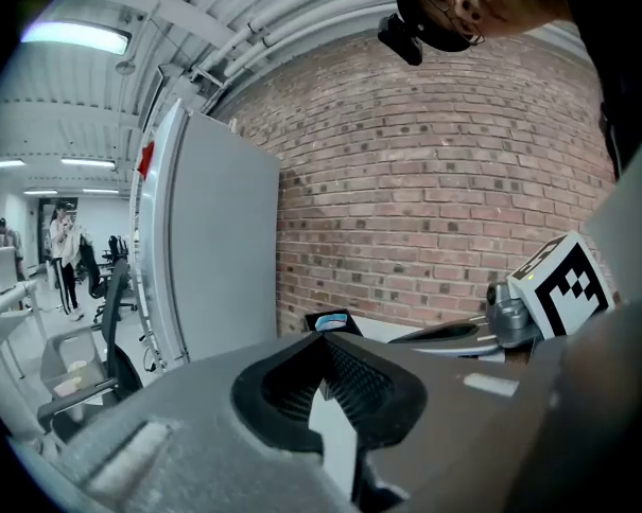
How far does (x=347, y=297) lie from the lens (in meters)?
0.70

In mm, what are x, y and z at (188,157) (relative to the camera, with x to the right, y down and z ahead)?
(-404, -304, 357)

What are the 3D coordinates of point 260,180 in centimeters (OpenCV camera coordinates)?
(-26.5, -33.4, 63.9)

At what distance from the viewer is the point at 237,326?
0.59 metres

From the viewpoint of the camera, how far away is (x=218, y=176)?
463 mm

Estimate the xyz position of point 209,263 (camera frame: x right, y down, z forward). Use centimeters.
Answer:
(-37.7, 2.4, 47.9)

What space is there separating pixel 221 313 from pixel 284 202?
60.8cm

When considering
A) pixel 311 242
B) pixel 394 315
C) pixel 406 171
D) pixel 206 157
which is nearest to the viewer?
pixel 206 157

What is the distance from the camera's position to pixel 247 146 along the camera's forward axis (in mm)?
544

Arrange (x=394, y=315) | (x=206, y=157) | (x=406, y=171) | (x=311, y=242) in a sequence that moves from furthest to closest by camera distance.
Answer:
(x=311, y=242)
(x=394, y=315)
(x=406, y=171)
(x=206, y=157)

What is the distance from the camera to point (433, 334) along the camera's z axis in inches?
5.08

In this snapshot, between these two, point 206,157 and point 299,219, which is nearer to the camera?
point 206,157

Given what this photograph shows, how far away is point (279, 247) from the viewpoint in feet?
2.81

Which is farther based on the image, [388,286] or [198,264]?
[388,286]

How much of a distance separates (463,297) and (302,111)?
1.20 m

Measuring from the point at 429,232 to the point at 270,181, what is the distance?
711 millimetres

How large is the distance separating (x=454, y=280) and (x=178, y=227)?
94.2 cm

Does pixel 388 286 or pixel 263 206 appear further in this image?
pixel 263 206

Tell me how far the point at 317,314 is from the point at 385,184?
0.55 metres

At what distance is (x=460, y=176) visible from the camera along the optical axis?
450 mm

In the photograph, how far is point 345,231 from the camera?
2.241ft

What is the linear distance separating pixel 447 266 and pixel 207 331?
0.91 m

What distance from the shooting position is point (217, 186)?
0.47 m
